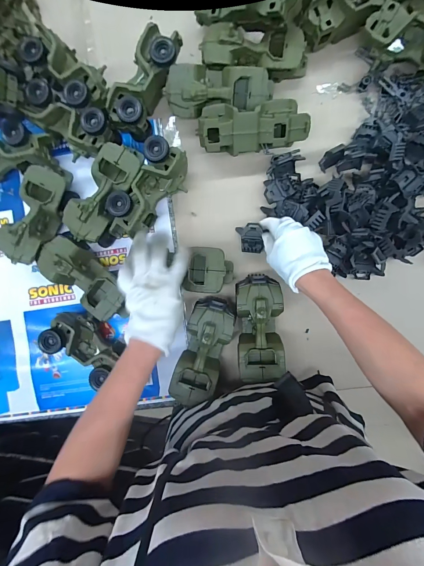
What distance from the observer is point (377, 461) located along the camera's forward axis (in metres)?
0.236

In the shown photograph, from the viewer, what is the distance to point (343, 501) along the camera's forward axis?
197 millimetres

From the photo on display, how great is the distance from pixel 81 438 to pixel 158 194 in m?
0.391

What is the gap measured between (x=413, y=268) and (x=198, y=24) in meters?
0.741

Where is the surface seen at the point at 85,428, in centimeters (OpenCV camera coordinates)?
(-15.0, 17.2, 33.4)

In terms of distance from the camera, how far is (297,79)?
0.534 metres

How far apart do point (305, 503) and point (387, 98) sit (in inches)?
24.88

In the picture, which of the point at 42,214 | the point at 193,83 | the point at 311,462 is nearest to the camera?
the point at 311,462

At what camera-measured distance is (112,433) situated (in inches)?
13.37

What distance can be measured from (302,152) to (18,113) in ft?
1.674

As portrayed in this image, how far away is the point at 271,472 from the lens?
0.234 meters

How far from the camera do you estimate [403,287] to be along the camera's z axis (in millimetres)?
768

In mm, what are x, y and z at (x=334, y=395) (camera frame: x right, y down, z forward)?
(196, 178, 448)

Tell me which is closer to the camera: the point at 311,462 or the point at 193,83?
the point at 311,462

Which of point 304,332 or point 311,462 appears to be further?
point 304,332

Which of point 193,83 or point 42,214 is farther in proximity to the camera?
point 42,214

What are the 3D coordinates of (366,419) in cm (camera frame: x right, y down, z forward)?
(32.1, 28.3, 58.4)

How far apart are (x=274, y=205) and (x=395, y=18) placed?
338mm

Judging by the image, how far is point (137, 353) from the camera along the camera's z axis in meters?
0.387

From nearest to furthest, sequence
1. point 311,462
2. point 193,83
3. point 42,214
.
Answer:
point 311,462 → point 193,83 → point 42,214

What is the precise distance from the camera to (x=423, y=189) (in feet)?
1.500

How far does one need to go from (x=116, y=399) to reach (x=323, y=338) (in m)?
0.373

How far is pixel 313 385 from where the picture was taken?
18.88 inches
